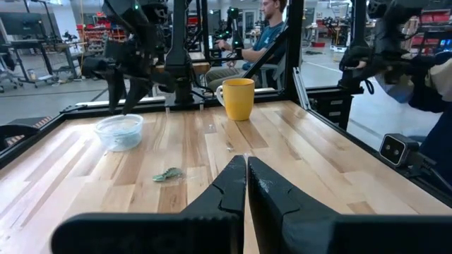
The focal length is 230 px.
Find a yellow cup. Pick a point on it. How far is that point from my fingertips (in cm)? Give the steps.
Where the fingertips would meet: pixel (249, 169), depth ≈ 11.0 cm
Yellow cup: pixel (236, 99), depth ≈ 60.3 cm
Forward = object depth - fingertip depth = 60.3 - 11.0 = 49.3 cm
Right of the fingertips ≈ 1.2 cm
Down from the fingertips ≈ -9.7 cm
Distance = √(forward² + right² + down²) = √(49.3² + 1.2² + (-9.7)²) = 50.3 cm
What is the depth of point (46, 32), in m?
4.059
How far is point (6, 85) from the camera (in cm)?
425.0
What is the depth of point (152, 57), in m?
0.500
